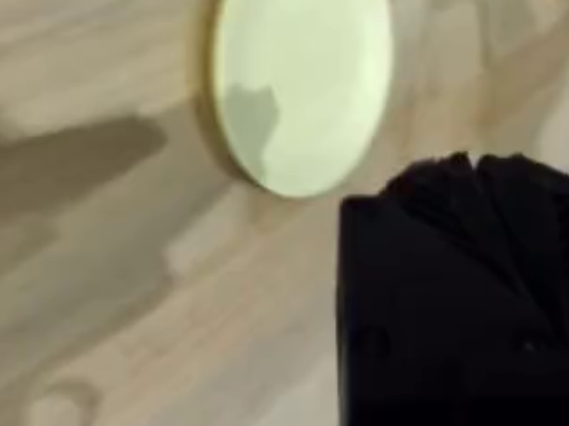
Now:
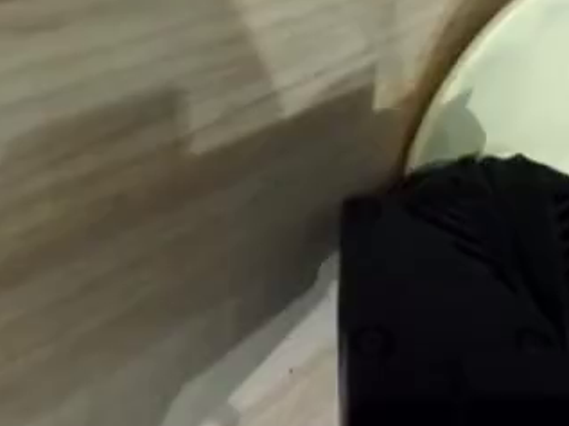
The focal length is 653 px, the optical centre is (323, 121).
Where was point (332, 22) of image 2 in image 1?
out of view
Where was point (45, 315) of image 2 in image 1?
out of view
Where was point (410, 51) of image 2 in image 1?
[172, 3]
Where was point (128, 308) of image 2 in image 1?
out of view
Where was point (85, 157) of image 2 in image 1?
out of view
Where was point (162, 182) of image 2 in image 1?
out of view
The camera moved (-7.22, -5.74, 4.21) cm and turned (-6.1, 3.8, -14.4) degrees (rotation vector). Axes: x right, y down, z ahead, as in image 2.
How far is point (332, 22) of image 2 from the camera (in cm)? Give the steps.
In image 1: out of view, so can't triangulate
Depth ≈ 13.5 cm
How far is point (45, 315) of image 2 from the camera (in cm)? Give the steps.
In image 1: out of view, so can't triangulate
Depth ≈ 10.5 cm
